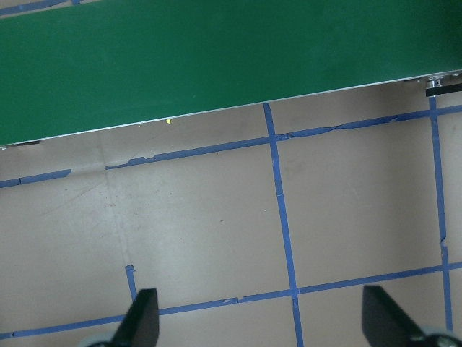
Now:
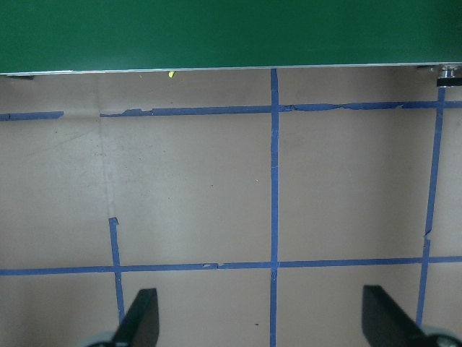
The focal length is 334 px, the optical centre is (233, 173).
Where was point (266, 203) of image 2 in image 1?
[277, 231]
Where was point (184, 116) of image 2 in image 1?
[186, 158]
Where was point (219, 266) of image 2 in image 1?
[239, 300]
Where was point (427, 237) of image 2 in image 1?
[443, 244]
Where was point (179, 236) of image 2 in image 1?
[195, 275]
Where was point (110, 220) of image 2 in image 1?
[126, 267]
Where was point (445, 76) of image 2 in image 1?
[432, 86]
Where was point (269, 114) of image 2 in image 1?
[267, 145]
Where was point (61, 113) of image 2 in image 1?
[69, 171]
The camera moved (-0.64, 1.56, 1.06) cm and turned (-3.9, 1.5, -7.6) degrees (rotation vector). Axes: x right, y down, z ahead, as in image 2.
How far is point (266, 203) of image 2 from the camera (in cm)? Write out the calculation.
Match in image 1: (277, 231)
Lens distortion: small
Without the rotation = (277, 231) rotated by (3.9, -1.5, 7.6) degrees = (261, 212)
Parallax in y = 212 − 203 = 9 px, too small to triangulate
Depth by eye ≈ 50.7 cm
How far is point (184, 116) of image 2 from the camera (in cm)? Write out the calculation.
Match in image 1: (186, 158)
Lens distortion: small
Without the rotation = (186, 158) rotated by (3.9, -1.5, 7.6) degrees = (181, 128)
Parallax in y = 128 − 116 = 12 px
Pixels from centre = 128 − 173 = -45 px
Depth = (focal length × move down − pixels from centre × move ahead) ÷ parallax = (334 × 1.56 − (-45) × 1.06) ÷ 12 = (521.04 − (-47.7)) ÷ 12 = 568.74 ÷ 12 = 47.4 cm
